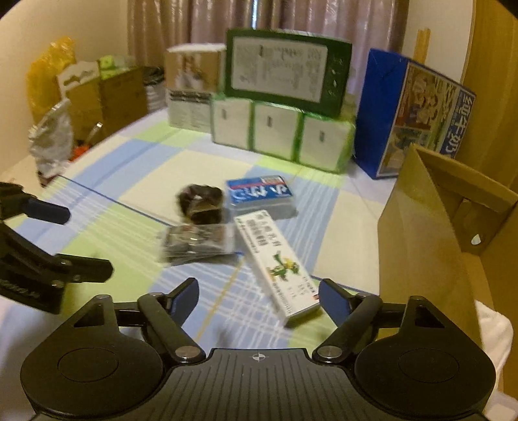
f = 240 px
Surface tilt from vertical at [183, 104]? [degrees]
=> 0°
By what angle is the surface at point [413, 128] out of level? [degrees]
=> 88°
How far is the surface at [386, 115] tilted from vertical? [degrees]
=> 1°
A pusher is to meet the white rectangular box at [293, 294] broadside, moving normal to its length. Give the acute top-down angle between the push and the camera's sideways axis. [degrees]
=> 28°
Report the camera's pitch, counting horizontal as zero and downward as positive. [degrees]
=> 41°
